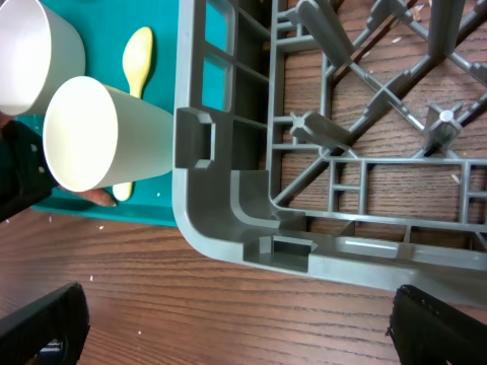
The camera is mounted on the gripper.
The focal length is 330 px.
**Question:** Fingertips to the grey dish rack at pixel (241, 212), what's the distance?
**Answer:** 0.097 m.

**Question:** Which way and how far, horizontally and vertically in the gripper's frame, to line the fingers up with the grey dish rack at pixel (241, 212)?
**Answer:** Right 0.001 m; down 0.025 m.

